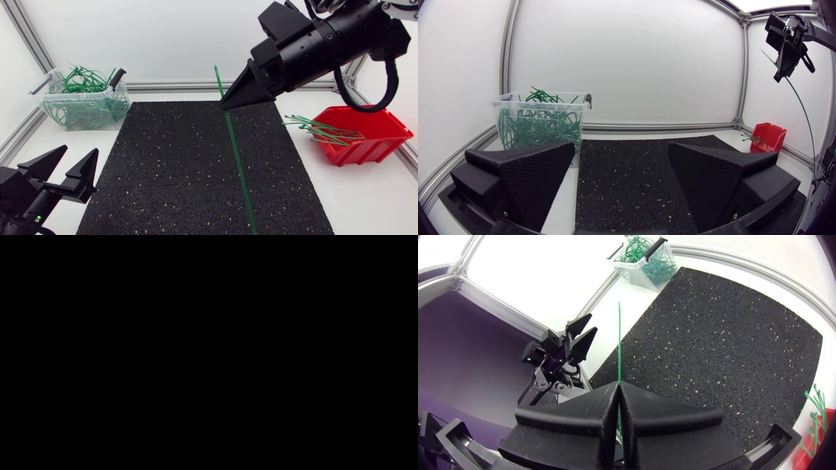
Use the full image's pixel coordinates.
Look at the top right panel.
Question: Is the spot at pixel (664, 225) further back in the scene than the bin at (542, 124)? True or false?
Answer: false

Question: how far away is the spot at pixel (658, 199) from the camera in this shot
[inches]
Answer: 9.9 in

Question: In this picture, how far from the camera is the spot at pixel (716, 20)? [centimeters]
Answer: 63.2 cm

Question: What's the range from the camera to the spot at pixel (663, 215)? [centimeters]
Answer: 20.8 cm

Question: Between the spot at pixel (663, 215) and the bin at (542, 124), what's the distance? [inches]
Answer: 12.6 in

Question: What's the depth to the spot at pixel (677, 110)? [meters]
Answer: 0.701 m

